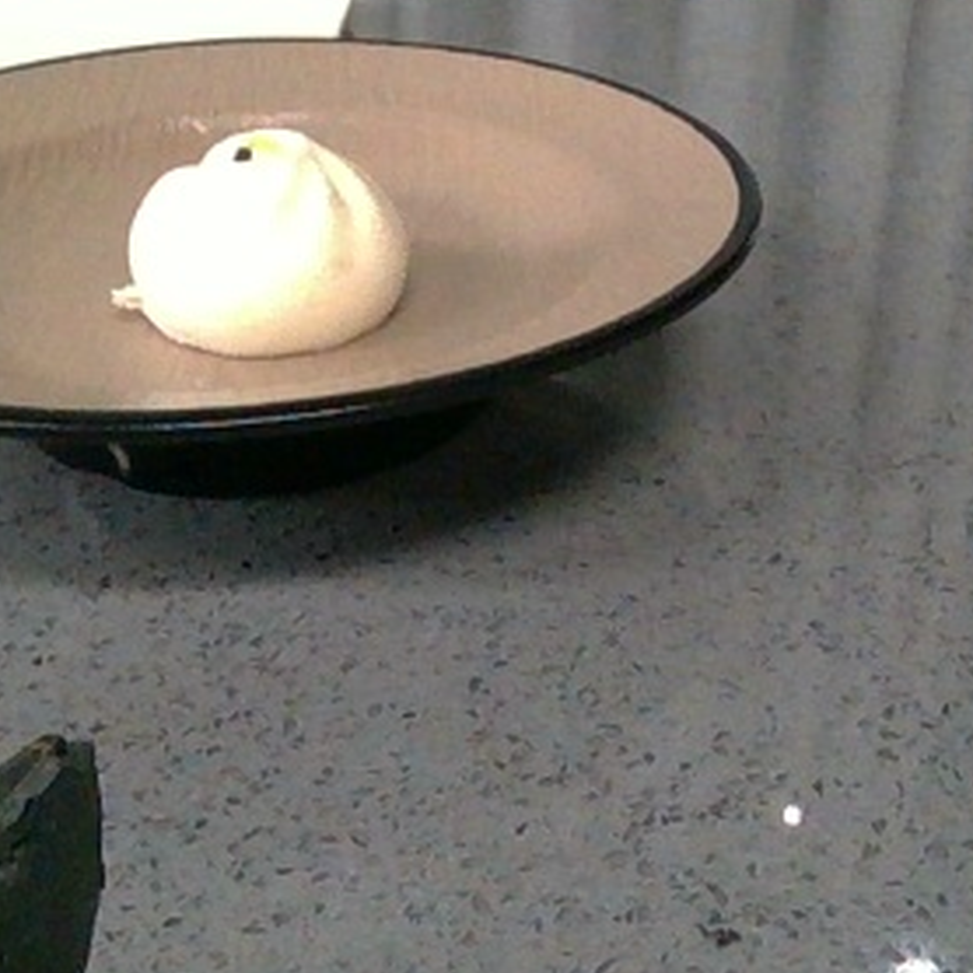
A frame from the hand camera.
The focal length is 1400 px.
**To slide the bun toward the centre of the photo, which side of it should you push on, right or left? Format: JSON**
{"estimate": "left"}

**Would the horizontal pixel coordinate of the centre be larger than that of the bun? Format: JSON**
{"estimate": "yes"}

